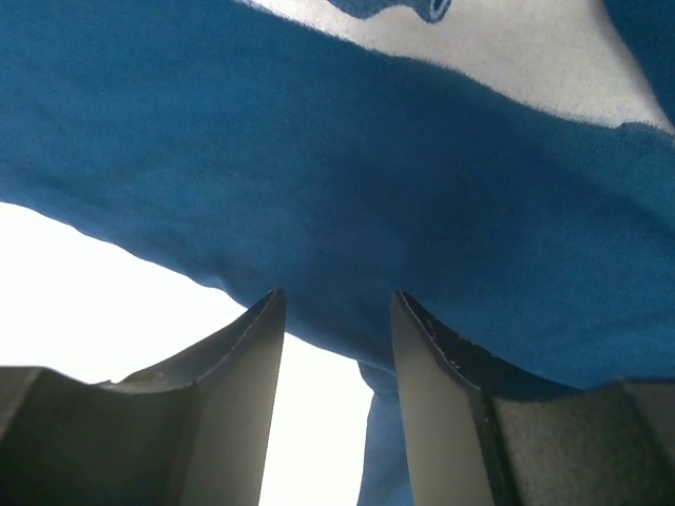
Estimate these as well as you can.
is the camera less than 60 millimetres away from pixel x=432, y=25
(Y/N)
N

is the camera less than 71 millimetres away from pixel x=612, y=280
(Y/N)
N

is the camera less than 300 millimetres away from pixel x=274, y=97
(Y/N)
Y

